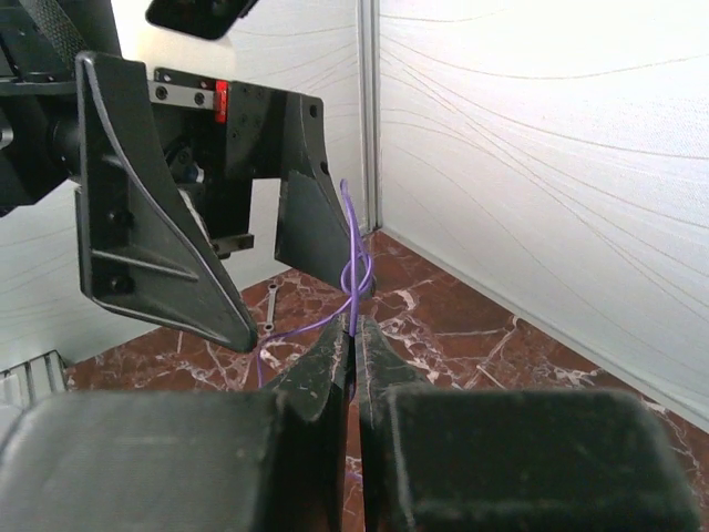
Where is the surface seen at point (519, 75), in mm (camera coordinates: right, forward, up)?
(239, 637, 286)

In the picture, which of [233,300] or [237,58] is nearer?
[233,300]

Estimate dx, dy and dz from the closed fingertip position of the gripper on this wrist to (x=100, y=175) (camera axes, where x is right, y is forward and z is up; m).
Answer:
(-0.096, 0.021, 0.055)

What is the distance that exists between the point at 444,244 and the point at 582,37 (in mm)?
463

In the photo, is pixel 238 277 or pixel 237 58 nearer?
pixel 237 58

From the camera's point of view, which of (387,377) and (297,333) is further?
(297,333)

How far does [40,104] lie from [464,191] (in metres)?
0.70

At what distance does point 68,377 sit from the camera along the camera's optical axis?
72.9 cm

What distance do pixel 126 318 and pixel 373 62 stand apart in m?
0.70

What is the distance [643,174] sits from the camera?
55.4 cm

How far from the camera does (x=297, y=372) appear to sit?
90 millimetres

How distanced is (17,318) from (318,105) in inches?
28.92

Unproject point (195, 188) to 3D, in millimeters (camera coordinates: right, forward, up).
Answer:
(-84, 225, 42)

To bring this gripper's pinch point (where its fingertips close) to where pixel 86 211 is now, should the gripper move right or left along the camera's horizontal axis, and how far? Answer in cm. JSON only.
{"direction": "left", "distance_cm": 10.2}

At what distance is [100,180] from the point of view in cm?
17.1

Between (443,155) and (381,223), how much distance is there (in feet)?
0.97

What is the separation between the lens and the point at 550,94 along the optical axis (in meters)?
0.61

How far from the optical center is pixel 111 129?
0.16m

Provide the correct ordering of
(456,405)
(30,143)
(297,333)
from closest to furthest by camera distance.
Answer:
(456,405)
(30,143)
(297,333)

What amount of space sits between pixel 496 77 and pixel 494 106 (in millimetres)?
45

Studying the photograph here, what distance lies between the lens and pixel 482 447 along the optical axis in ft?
0.10

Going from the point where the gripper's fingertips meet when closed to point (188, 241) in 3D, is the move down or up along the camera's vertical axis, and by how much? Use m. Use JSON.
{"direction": "up", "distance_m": 0.029}

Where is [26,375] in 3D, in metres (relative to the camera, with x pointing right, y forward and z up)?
(-0.571, 0.740, -0.182)

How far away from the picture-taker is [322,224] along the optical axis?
0.25 metres

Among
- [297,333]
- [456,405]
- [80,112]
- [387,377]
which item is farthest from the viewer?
[297,333]

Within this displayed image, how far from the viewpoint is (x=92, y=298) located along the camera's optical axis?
185 millimetres

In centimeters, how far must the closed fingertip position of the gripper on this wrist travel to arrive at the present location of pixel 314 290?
73.8
